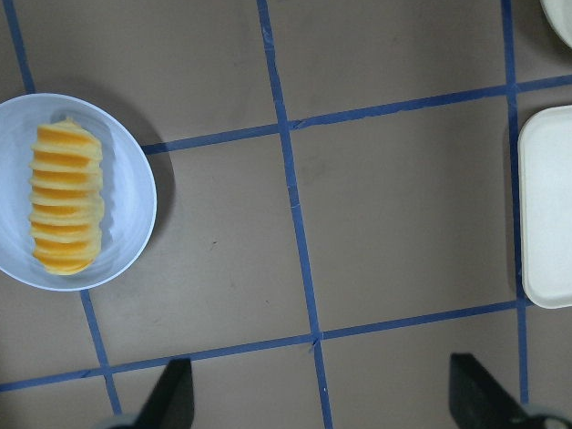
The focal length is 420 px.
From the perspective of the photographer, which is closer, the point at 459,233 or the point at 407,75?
the point at 407,75

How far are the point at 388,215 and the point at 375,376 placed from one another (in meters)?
0.197

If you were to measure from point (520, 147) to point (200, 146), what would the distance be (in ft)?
1.102

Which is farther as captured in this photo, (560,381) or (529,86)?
(560,381)

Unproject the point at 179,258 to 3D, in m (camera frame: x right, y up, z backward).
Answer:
(-0.117, -0.048, -0.467)

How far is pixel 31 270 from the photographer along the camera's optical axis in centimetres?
44.7

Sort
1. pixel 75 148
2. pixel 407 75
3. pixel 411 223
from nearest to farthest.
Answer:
pixel 75 148
pixel 407 75
pixel 411 223

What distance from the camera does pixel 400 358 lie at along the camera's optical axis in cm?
50.0

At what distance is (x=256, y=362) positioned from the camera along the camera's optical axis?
49.6 centimetres

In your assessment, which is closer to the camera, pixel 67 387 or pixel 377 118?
pixel 377 118

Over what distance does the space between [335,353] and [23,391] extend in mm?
371

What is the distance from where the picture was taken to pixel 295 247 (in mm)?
467

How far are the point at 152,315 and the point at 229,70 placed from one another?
11.08 inches

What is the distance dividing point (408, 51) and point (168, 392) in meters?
0.403

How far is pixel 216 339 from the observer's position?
0.489 m

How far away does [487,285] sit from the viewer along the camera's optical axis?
0.482m

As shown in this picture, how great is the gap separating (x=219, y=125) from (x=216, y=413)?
1.113ft

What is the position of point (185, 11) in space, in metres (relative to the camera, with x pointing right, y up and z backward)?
(-0.098, 0.198, -0.412)

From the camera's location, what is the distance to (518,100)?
1.437ft

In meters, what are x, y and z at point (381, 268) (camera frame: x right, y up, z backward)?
(0.107, -0.060, -0.475)

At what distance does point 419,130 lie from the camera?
442 millimetres

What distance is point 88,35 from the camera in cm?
41.5

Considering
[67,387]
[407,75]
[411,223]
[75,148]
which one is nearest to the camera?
[75,148]
